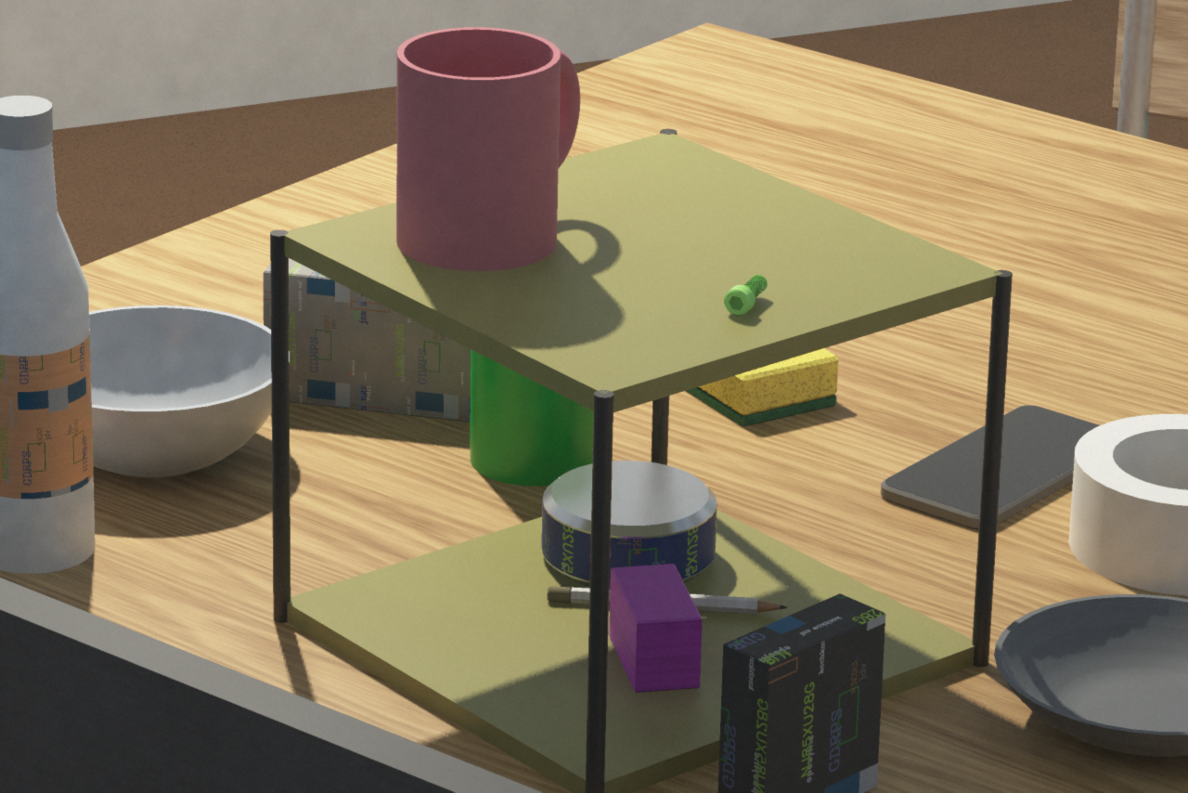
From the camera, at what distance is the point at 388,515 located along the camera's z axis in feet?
7.432

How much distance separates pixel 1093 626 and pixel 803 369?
31.8 cm

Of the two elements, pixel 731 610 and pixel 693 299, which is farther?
pixel 731 610

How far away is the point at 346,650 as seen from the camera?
211.5 cm

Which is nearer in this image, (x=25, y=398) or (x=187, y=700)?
(x=187, y=700)

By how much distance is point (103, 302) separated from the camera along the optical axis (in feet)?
8.274

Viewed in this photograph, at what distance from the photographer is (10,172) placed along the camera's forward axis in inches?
83.83

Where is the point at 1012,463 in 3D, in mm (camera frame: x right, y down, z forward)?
(216, 35, 2320)

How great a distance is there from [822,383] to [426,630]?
0.359 metres

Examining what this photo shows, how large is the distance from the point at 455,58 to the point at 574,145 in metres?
0.709

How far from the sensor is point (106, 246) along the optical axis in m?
5.200

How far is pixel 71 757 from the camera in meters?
1.708

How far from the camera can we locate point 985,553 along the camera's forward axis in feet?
6.883

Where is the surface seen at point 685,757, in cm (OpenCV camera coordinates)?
(4.1, 16.2, 201.4)

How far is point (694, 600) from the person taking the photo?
214.4 cm

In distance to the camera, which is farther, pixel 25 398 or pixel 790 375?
pixel 790 375

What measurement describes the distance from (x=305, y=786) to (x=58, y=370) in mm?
571
